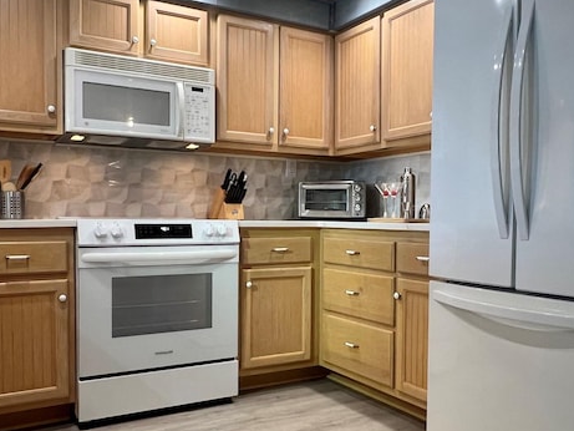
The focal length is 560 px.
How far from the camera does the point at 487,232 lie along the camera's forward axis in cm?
184

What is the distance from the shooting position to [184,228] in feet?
9.61

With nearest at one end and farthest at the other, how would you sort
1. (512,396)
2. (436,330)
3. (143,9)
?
(512,396) < (436,330) < (143,9)

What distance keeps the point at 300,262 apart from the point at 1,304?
153 cm

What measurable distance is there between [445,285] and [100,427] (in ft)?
5.76

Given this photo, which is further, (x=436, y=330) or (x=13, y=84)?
(x=13, y=84)

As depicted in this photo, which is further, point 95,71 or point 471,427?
point 95,71

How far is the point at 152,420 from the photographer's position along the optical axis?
2748mm

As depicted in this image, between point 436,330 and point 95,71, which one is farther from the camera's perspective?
point 95,71

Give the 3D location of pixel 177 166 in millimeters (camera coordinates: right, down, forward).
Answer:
(-679, -304, 3514)

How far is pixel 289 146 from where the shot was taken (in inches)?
141

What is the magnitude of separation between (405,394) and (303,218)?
148 centimetres

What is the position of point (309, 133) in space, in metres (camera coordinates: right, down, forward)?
(0.15, -0.53, 3.65)

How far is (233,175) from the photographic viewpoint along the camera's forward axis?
3609 mm

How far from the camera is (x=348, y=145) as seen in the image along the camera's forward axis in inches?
141

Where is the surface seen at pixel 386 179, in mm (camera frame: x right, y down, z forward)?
(658, -233, 3668)

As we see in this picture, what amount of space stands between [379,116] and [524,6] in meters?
1.60

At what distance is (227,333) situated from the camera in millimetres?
3001

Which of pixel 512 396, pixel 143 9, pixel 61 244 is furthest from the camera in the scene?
pixel 143 9

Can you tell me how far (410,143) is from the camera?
313 centimetres

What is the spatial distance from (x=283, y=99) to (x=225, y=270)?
1211mm

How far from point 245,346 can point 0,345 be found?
1.19m

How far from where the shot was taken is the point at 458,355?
195 cm
